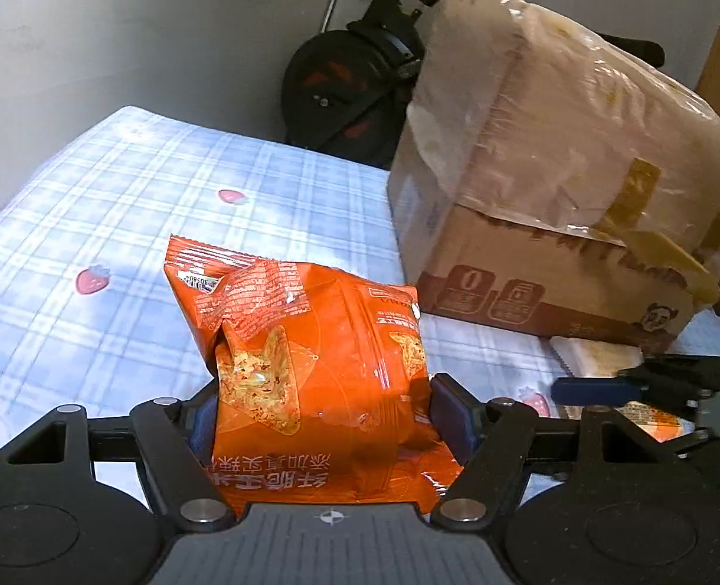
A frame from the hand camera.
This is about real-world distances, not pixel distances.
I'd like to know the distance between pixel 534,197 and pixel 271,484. Approximately 23.2 centimeters.
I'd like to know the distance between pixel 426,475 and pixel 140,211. Approximately 31.2 centimeters.
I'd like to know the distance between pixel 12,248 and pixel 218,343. Approximately 24.6 centimeters.
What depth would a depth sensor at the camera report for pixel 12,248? Approximately 25.5 centimeters.
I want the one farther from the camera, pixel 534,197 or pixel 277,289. Pixel 534,197.
